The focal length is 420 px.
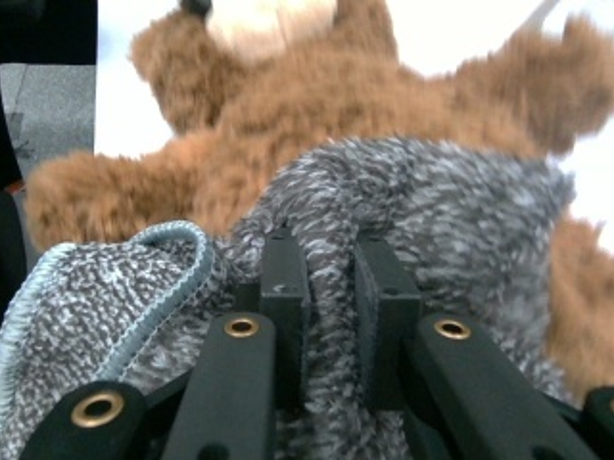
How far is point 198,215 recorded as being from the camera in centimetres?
17.2

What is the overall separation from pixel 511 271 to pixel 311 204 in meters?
0.047

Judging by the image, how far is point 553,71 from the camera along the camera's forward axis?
17.2cm

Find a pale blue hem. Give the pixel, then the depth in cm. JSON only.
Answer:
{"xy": [183, 296], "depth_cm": 8.6}

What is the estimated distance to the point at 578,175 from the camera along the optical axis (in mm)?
278

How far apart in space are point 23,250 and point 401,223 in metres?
0.334

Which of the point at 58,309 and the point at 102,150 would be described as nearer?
the point at 58,309

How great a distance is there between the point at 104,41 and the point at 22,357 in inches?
13.94

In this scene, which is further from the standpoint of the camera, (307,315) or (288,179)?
(288,179)

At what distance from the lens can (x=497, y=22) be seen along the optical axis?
1.330 ft

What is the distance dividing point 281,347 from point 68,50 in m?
1.373

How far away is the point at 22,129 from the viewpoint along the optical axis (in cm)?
127.5

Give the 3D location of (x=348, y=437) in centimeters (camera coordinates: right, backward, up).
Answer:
(0.7, -7.4, -3.7)

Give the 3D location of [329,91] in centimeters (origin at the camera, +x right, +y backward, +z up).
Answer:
(0.9, -16.8, 5.6)

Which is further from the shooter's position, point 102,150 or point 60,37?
point 60,37

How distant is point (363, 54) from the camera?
0.187 meters

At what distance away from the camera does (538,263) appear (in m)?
0.097

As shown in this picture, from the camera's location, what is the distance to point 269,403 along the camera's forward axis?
0.174 ft
